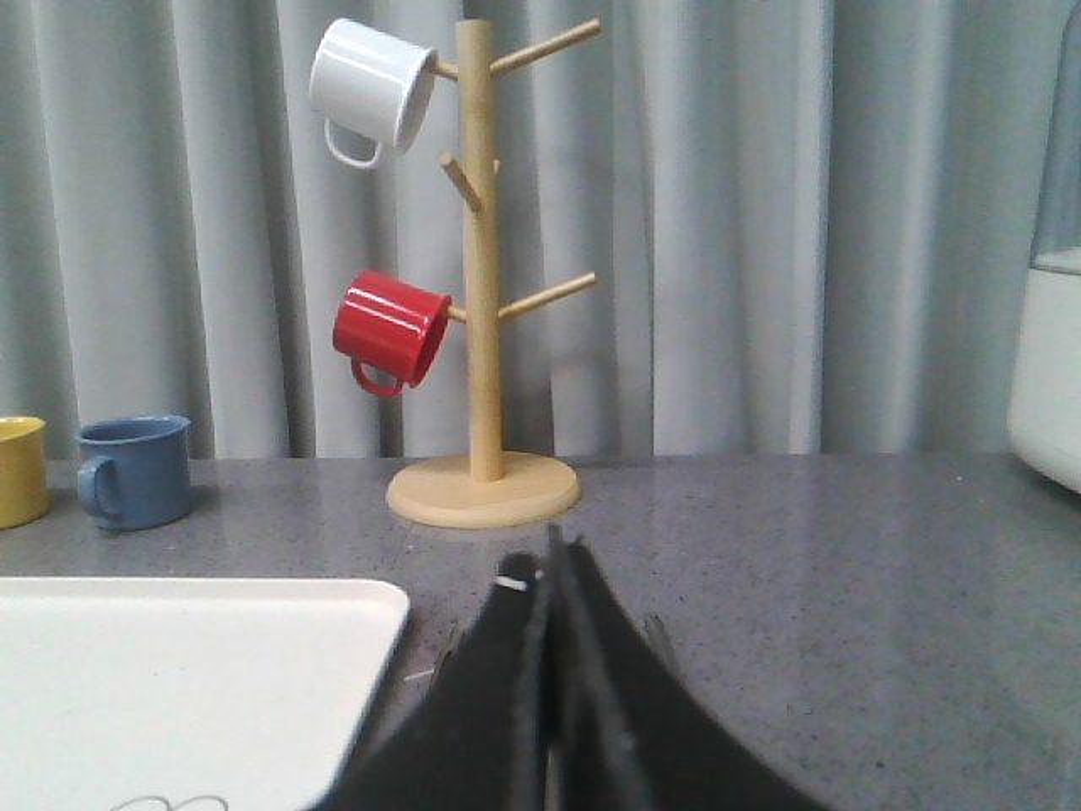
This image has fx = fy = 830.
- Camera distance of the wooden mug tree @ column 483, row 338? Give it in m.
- 0.614 m
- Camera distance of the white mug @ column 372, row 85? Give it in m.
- 0.539 m
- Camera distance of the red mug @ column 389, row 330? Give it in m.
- 0.593 m
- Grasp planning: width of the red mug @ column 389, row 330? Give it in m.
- 0.078 m
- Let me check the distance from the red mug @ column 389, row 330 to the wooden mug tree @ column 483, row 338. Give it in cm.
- 6.9 cm
